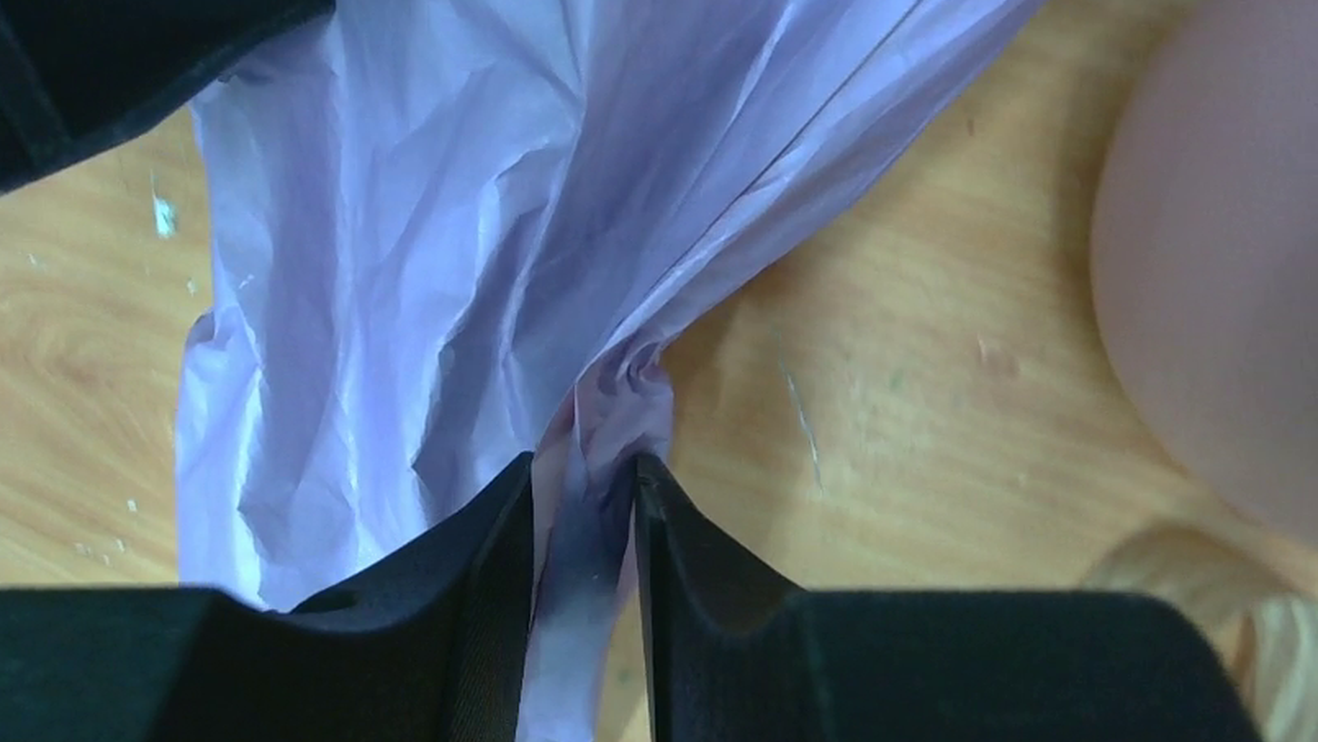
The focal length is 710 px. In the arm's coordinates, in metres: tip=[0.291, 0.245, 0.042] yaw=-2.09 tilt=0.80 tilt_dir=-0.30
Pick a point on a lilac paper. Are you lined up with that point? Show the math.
Lilac paper: at (519, 167)
Where the gripper would land if it went straight down: (589, 473)
Error right in the picture ≈ -0.016 m
Error up in the picture ≈ 0.064 m
Picture right, in the arm's axes = (cos(yaw), sin(yaw)) = (cos(-2.09), sin(-2.09)) = (-0.496, -0.868)
Picture up, in the arm's axes = (-sin(yaw), cos(yaw)) = (0.868, -0.496)
Move = error right * picture right + error up * picture up = -0.016 * (-0.496, -0.868) + 0.064 * (0.868, -0.496) = (0.063, -0.018) m
New position = tip + move = (0.291, 0.245) + (0.063, -0.018) = (0.354, 0.227) m
Distance to move = sqrt(0.063^2 + (-0.018)^2) = 0.066 m
Lined up (within 0.02 m)? 0.066 >= 0.02, so no
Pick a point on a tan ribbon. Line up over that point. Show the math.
Tan ribbon: at (1171, 564)
Where the gripper would land if it went straight down: (589, 473)
Error right in the picture ≈ 0.121 m
Error up in the picture ≈ -0.020 m
Picture right, in the arm's axes = (cos(yaw), sin(yaw)) = (cos(-2.09), sin(-2.09)) = (-0.496, -0.868)
Picture up, in the arm's axes = (-sin(yaw), cos(yaw)) = (0.868, -0.496)
Move = error right * picture right + error up * picture up = 0.121 * (-0.496, -0.868) + (-0.020) * (0.868, -0.496) = (-0.077, -0.095) m
New position = tip + move = (0.291, 0.245) + (-0.077, -0.095) = (0.214, 0.150) m
Distance to move = sqrt((-0.077)^2 + (-0.095)^2) = 0.122 m
Lined up to begin with (within 0.02 m)? 0.122 >= 0.02, so no
